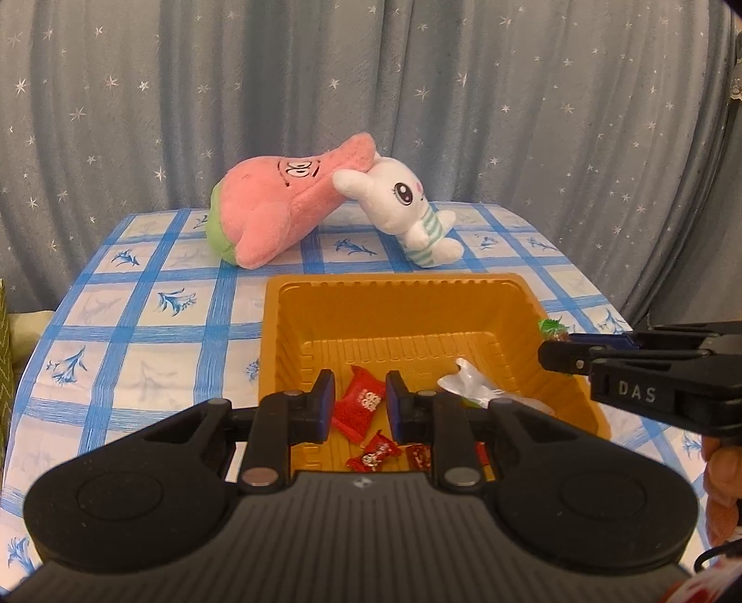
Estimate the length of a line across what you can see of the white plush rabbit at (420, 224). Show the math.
True size ≈ 15.9 cm
Edges: (366, 173), (458, 260)
Size in pixels = sqrt((458 - 366)^2 + (260 - 173)^2) = 127 px
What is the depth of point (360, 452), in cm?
25.8
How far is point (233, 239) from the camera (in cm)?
38.3
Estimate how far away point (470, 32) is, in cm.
45.1
